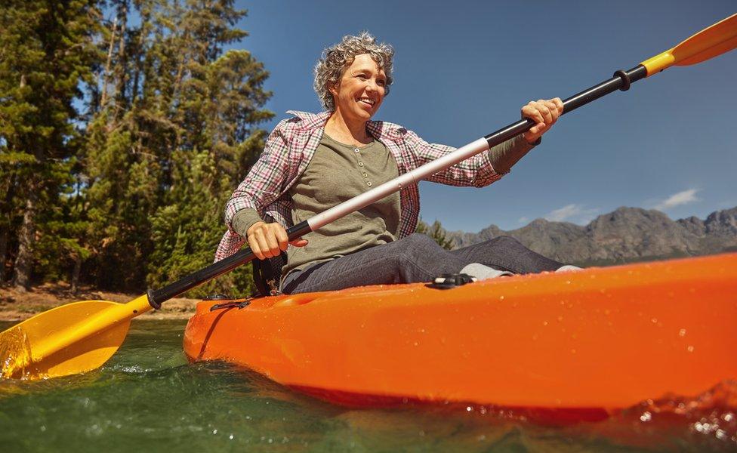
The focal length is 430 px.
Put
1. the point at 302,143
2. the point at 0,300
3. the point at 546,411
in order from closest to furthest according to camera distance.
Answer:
the point at 546,411 < the point at 302,143 < the point at 0,300

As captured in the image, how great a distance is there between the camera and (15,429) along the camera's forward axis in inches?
50.3

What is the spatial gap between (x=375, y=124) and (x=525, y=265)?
1423 millimetres

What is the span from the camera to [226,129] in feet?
68.5

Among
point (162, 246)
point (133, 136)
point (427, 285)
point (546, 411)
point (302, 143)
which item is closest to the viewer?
point (546, 411)

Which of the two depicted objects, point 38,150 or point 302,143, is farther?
point 38,150

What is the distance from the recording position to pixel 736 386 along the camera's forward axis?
96 cm

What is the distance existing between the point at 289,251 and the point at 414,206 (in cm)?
85

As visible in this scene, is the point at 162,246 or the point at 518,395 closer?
the point at 518,395

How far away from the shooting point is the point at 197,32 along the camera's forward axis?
20656 mm

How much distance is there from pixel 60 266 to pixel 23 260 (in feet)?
6.99

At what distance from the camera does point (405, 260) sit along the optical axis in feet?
6.37

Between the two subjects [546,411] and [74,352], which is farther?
[74,352]

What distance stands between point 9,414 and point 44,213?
11882mm

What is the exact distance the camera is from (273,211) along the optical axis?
2660 millimetres

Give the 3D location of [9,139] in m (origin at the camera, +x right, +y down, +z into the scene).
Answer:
(-8.38, -2.04, 9.97)

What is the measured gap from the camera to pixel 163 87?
17031 mm

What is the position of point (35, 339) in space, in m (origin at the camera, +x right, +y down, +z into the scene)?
(-2.04, 0.69, 2.62)

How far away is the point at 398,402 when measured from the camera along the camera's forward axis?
54.3 inches

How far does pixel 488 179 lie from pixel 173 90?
19.1 m

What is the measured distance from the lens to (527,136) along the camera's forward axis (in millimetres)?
2340

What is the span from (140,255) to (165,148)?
6330mm

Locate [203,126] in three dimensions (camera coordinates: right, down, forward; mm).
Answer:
(-7532, -4568, 19500)
